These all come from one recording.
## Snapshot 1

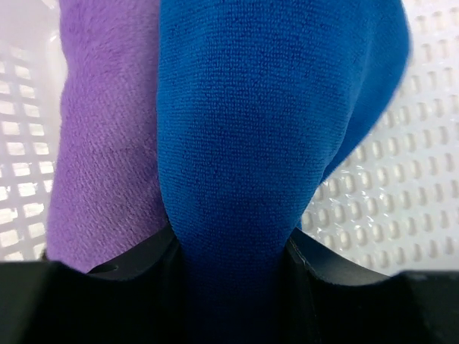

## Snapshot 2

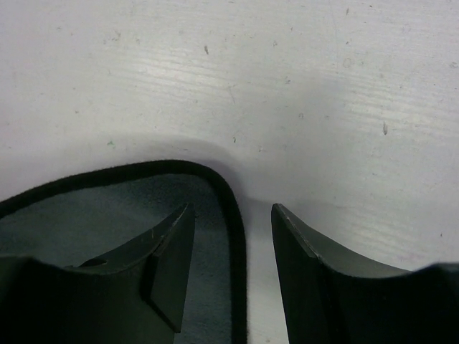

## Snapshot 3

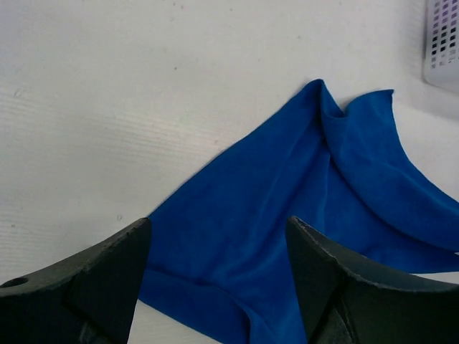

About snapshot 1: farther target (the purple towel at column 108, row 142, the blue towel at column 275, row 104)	The purple towel.
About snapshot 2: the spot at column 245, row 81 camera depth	0.16 meters.
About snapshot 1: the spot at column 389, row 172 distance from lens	0.17 meters.
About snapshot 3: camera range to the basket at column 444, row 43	0.41 meters.
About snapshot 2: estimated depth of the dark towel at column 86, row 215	0.20 meters.
